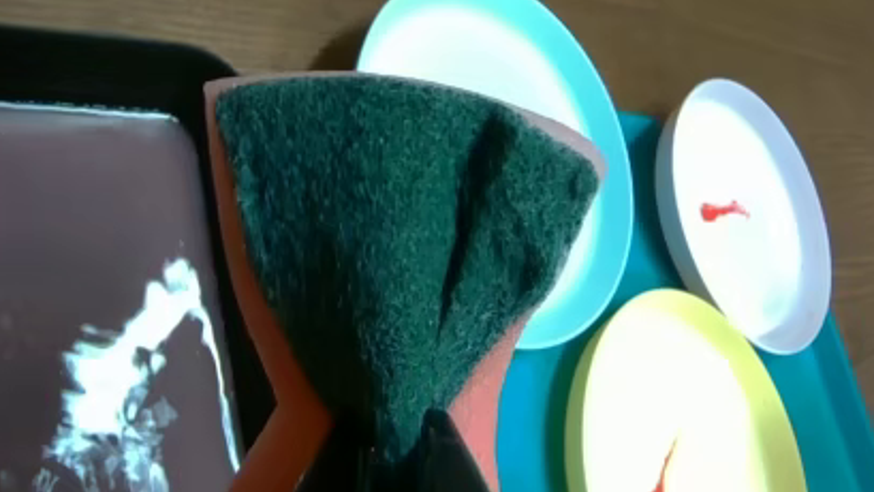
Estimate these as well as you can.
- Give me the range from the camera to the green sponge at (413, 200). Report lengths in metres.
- 0.083 m or so.
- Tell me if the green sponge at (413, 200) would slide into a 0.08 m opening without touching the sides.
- Yes.
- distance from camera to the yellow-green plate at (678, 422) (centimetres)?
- The camera is 37.4 cm from the yellow-green plate at (678, 422).
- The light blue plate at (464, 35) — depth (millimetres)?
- I'd say 356 mm.
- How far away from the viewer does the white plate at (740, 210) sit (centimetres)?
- 46.4 cm from the camera.
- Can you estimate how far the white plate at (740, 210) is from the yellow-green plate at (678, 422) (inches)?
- Just about 6.5 in.
